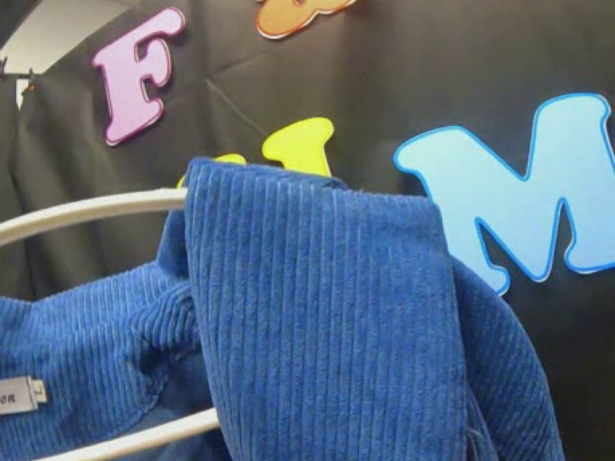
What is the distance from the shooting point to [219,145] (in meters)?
0.852

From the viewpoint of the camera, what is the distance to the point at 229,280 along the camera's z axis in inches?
5.12

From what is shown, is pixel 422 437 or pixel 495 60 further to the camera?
pixel 495 60

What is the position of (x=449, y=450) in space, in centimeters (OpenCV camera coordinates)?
(4.5, 7.9, 11.4)

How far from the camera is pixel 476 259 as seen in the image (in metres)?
0.667

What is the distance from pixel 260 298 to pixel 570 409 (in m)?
0.694

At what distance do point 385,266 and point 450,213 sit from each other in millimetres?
590

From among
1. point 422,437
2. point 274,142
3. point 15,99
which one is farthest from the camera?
point 15,99

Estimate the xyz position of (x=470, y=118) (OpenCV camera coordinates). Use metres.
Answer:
(0.270, -0.224, 0.672)

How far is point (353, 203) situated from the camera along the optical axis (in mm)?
145

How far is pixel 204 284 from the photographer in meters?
0.131

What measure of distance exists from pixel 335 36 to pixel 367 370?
79.5 cm

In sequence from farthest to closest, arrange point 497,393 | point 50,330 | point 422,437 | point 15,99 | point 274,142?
point 15,99, point 274,142, point 50,330, point 497,393, point 422,437

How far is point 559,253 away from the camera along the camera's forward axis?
23.79 inches

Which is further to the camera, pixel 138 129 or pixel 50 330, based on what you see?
pixel 138 129

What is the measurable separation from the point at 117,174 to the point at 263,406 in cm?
94.5

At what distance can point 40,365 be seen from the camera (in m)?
0.155

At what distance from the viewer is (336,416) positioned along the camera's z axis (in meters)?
0.118

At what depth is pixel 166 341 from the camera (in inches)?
6.83

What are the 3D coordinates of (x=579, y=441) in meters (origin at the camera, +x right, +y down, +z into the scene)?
(0.466, 0.398, 0.540)

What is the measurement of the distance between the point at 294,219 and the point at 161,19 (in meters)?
1.050

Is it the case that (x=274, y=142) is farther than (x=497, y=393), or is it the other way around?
(x=274, y=142)

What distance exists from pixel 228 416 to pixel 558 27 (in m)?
0.831
